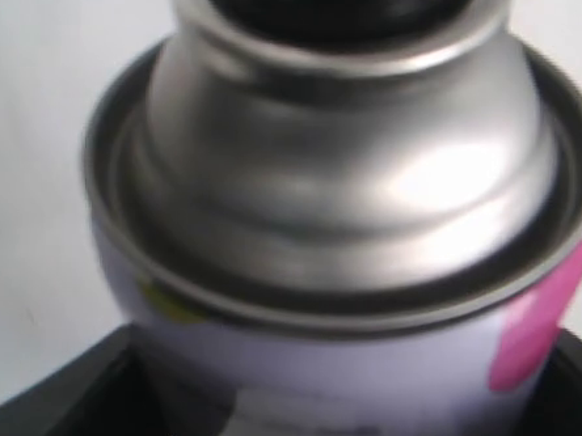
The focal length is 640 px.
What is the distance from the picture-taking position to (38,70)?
0.761 feet

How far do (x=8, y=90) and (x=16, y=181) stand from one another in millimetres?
31

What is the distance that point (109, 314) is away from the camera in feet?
0.784

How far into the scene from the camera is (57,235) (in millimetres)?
231

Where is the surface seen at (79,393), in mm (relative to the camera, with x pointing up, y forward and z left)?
(-23, 87, 27)

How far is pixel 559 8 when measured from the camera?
0.400m

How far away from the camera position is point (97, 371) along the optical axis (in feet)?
0.308

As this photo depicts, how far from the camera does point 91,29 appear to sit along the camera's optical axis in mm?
242

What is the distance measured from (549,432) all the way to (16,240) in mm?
185

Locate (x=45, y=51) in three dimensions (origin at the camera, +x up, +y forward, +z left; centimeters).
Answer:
(5.8, 23.3, 8.6)

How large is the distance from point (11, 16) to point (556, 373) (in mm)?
212

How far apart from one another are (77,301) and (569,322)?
0.295 m

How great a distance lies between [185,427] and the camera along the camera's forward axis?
0.101m

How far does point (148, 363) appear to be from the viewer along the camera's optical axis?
0.097 metres
